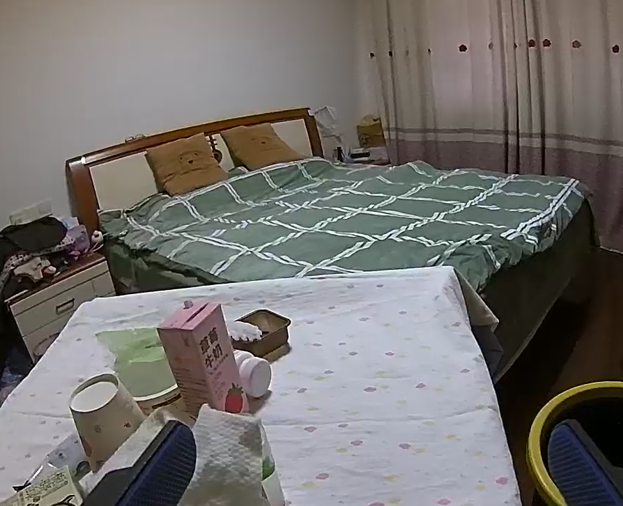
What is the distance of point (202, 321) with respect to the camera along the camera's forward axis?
0.349 m

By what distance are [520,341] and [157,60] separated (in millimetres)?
2671

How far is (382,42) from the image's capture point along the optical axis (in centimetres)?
345.8

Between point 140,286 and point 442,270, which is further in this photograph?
point 140,286

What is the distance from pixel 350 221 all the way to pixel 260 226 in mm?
399

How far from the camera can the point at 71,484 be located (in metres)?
0.288

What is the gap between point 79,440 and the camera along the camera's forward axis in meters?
0.355

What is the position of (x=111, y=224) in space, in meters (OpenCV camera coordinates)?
(-1.154, -0.192, 2.287)

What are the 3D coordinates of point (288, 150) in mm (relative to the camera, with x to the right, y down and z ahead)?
(-178, -740, 3036)

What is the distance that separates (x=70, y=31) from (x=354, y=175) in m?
2.085

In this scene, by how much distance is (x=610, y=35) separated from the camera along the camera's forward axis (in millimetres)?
2124

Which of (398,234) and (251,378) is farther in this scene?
(398,234)

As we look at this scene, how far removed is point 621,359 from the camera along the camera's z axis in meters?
1.481

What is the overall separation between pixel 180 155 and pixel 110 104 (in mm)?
589

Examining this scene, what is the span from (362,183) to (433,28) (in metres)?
1.795

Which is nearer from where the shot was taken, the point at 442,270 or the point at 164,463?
the point at 164,463

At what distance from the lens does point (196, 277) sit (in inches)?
58.08

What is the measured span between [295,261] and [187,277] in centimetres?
44.5

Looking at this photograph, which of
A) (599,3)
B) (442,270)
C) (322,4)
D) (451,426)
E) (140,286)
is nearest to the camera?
(451,426)

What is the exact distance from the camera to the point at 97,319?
67.1 cm

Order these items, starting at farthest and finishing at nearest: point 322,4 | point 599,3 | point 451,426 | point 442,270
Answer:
point 322,4 > point 599,3 > point 442,270 > point 451,426

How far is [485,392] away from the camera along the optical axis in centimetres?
37.9

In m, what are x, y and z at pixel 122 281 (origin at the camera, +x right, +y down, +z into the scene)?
(-0.981, 0.121, 2.072)
